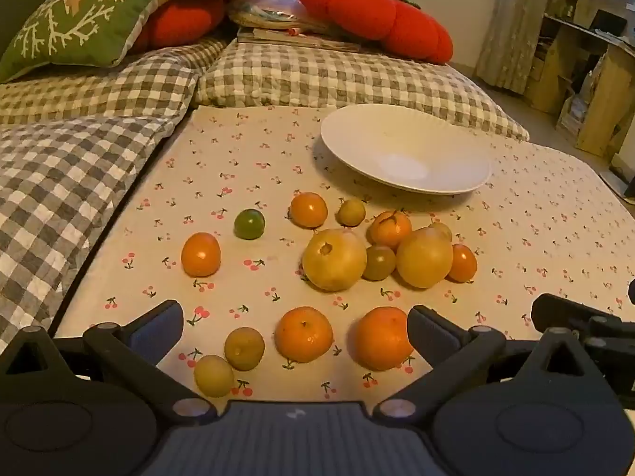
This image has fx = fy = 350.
The white fluted paper plate seen at 406,149 is at a depth of 44.5 cm.
From the image, the width of the tangerine seen at 304,335 is estimated at 3.9 cm.
Ranking the grey checked quilt seen at 252,72 and the tangerine seen at 304,335 by depth, the farther comes out as the grey checked quilt.
The tangerine seen at 304,335 lies at a distance from the green pillow seen at 95,15 of about 55.3 cm.
